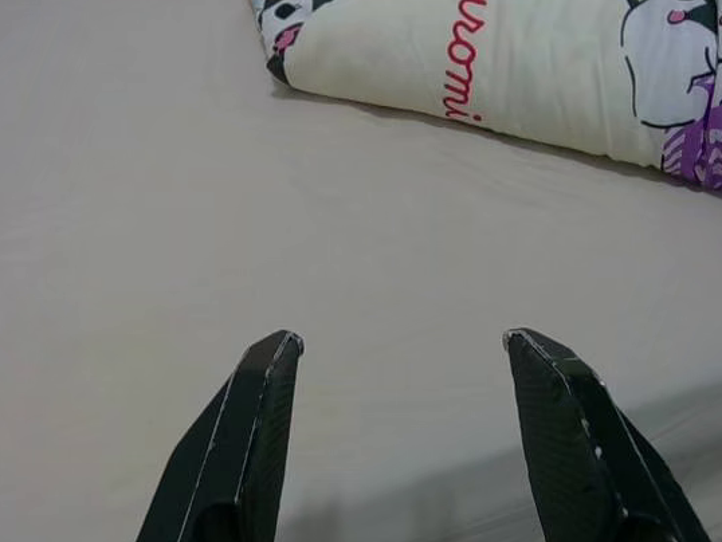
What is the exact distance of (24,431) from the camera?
31.2cm

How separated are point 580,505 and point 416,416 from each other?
22.1 centimetres

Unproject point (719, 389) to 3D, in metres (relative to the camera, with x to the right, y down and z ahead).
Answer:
(0.192, 0.063, 0.294)

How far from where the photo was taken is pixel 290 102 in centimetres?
48.2

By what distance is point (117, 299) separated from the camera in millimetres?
364

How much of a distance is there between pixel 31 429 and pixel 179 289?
114 mm

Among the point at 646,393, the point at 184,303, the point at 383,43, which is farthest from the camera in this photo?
the point at 383,43

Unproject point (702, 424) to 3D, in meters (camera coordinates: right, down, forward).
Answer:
(0.184, 0.083, 0.297)

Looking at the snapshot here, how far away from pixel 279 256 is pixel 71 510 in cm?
18.3

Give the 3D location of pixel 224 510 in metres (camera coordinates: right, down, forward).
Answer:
(-0.016, 0.029, 0.067)

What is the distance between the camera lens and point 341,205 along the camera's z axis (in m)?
0.395

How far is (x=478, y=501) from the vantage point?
0.930 feet

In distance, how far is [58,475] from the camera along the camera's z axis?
0.965ft

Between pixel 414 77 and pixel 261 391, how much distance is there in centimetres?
37.8

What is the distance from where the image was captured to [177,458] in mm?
74

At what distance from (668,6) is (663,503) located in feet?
1.257

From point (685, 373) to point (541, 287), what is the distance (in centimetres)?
8.8

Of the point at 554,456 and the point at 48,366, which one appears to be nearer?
the point at 554,456

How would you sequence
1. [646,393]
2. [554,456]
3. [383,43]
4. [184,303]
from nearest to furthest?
[554,456]
[646,393]
[184,303]
[383,43]

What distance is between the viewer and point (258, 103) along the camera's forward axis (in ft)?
1.599

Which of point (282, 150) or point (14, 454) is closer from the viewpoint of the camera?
point (14, 454)

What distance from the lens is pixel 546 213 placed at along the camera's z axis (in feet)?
1.209

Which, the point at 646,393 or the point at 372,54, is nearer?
the point at 646,393
